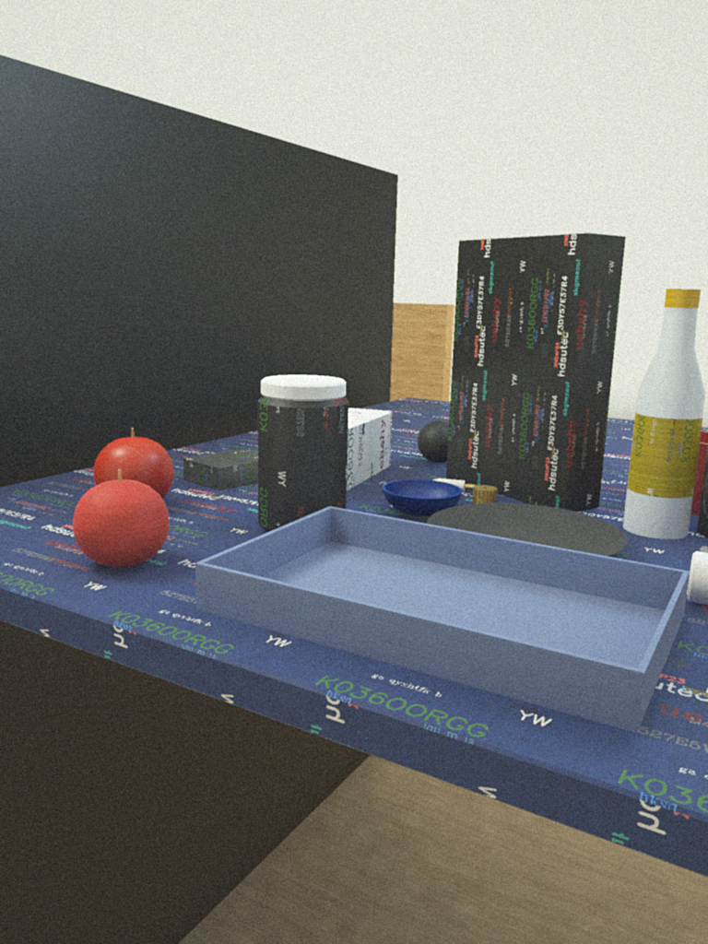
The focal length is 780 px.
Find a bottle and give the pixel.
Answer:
(667, 427)

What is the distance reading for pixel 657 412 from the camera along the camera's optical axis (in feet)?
2.358

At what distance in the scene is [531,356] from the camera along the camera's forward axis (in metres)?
0.825

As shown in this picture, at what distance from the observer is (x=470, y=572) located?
2.053 ft

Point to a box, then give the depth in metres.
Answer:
[222, 469], 0.870 metres

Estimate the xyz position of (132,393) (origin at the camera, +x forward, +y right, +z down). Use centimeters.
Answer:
(107.6, -30.7, -10.9)

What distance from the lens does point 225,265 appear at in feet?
3.953

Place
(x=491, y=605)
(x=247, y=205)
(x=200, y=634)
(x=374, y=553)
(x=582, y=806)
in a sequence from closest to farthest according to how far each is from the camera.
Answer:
1. (x=582, y=806)
2. (x=200, y=634)
3. (x=491, y=605)
4. (x=374, y=553)
5. (x=247, y=205)

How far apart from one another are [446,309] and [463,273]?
116.60 inches

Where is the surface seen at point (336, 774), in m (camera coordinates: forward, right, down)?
(1.761, -0.039, 0.685)

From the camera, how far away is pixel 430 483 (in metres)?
0.841

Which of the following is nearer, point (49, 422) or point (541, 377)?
point (541, 377)

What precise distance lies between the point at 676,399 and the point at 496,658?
38.4cm

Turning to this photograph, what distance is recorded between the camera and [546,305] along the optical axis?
801 millimetres

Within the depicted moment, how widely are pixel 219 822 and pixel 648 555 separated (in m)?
1.028

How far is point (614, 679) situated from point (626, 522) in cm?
38.5

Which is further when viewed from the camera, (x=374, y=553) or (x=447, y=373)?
(x=447, y=373)

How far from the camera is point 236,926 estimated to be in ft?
4.517

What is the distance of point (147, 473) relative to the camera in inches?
29.86
